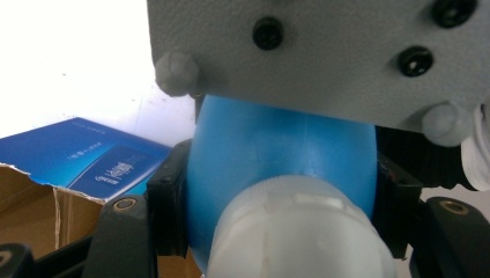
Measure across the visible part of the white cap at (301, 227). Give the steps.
Actual size ≈ 3.4 cm
Edges: (216, 227), (372, 227)
Size in the image = 372 - 216 = 156 px
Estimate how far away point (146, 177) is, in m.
0.28
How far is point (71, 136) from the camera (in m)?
0.31
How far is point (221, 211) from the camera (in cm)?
7.1
